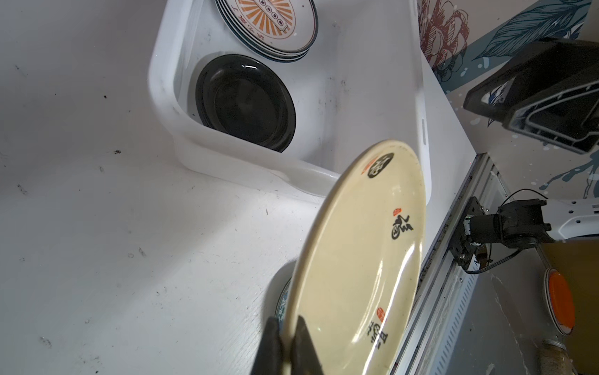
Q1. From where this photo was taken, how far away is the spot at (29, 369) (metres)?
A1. 0.187 m

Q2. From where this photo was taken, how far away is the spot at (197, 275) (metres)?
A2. 0.274 m

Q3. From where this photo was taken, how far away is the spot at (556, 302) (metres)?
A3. 0.749 m

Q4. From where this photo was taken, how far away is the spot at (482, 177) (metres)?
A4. 0.740 m

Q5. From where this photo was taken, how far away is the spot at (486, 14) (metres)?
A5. 0.637 m

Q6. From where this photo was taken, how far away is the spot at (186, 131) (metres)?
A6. 0.159 m

